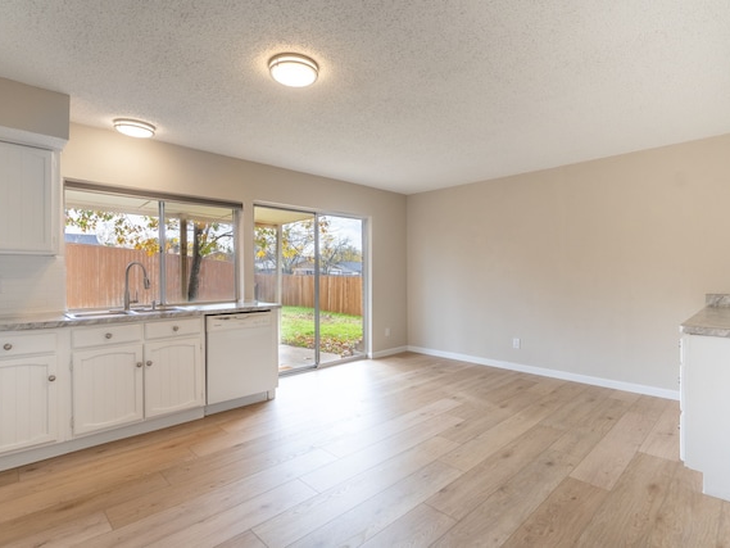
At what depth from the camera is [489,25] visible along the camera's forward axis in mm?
1889

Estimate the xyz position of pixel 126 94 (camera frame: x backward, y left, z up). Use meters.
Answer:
(-2.66, 1.66, 1.25)

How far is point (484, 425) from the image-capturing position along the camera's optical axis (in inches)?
120

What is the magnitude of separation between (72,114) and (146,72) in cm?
112

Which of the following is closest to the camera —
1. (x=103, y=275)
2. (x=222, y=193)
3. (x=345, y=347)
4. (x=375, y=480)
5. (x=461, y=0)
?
(x=461, y=0)

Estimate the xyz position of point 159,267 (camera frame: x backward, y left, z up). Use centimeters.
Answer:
(-366, 197, 6)

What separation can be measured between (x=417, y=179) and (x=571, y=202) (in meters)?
1.86

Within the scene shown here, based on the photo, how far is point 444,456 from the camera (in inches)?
100

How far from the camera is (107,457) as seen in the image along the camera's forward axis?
2612 mm

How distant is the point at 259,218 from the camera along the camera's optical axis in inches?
175

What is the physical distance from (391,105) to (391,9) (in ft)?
3.32

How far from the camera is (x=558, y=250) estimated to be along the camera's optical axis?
14.1ft

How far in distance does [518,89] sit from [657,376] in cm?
313

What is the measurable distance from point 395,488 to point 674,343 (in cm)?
316

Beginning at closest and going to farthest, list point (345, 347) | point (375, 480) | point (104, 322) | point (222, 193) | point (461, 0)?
point (461, 0)
point (375, 480)
point (104, 322)
point (222, 193)
point (345, 347)

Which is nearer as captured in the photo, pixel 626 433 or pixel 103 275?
pixel 626 433

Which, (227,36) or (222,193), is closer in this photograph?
(227,36)

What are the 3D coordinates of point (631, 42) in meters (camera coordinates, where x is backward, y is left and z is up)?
(-2.01, -1.45, 1.26)

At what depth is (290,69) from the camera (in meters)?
2.23

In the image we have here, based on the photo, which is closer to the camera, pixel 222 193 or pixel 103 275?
pixel 103 275

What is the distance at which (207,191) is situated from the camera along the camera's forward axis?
152 inches

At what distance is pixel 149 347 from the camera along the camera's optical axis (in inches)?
117

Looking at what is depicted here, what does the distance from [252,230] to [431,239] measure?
266cm
